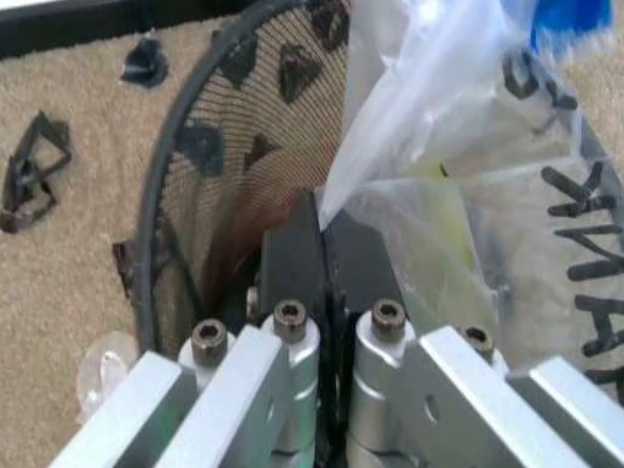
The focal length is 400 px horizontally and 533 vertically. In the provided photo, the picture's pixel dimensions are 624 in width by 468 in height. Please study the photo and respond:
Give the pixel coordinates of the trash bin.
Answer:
(212, 153)

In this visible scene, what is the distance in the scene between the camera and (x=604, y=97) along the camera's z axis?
0.605m

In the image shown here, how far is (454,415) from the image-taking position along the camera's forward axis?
0.243ft

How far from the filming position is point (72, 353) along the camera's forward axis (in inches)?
14.49

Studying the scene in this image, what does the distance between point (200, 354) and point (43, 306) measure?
37.1cm

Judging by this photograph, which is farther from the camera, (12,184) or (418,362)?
(12,184)

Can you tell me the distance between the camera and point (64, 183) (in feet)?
1.325

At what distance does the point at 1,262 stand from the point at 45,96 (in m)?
0.147

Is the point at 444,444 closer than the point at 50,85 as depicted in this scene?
Yes

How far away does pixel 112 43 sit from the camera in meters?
0.456

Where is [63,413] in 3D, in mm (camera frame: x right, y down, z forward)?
(-231, 125, 354)

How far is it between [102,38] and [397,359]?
0.492 meters

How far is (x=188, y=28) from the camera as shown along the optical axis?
486mm

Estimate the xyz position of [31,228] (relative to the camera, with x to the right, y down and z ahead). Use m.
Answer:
(-0.287, -0.004, 0.385)

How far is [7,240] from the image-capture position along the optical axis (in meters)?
0.376

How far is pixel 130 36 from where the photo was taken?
1.519ft

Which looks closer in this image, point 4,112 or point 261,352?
point 261,352

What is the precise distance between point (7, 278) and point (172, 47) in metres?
0.264
